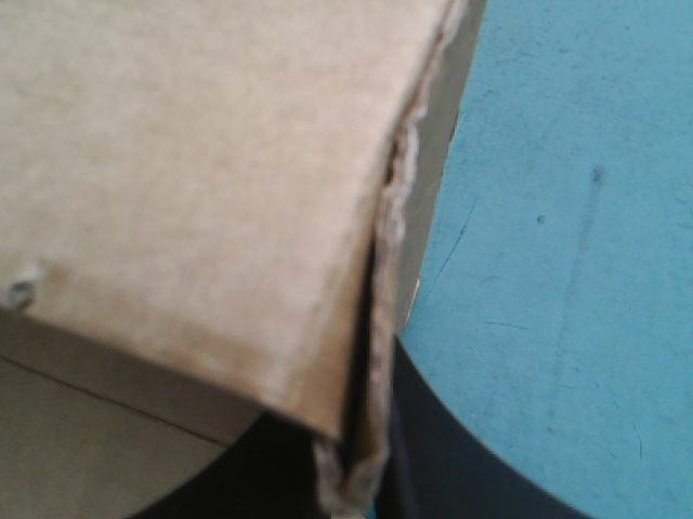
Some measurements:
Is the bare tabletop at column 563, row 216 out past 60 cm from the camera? no
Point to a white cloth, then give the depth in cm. I don't see a white cloth.
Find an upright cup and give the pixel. This photo doesn't show any upright cup.
